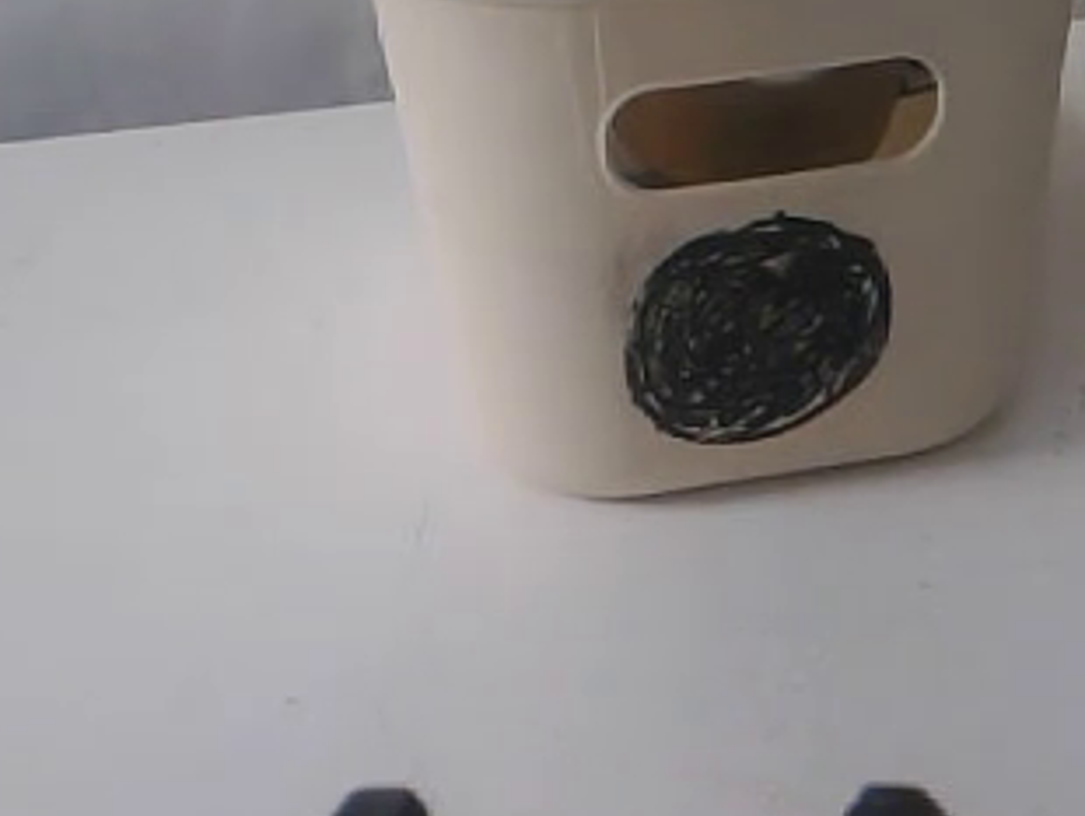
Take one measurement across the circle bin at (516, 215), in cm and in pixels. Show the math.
Real span ≈ 17.2 cm
Edge pixels: (407, 145), (1063, 57)
Span in pixels = sqrt((1063 - 407)^2 + (145 - 57)^2) = 662 px
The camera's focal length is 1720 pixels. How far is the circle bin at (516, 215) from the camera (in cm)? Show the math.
Depth = focal length * real span / span in pixels = 1720 * 17.2 / 662 = 44.7 cm
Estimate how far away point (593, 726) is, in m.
0.423
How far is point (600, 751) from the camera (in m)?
0.415
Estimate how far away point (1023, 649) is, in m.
0.437
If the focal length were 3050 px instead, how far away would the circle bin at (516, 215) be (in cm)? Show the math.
Depth = focal length * real span / span in pixels = 3050 * 17.2 / 662 = 79.2 cm
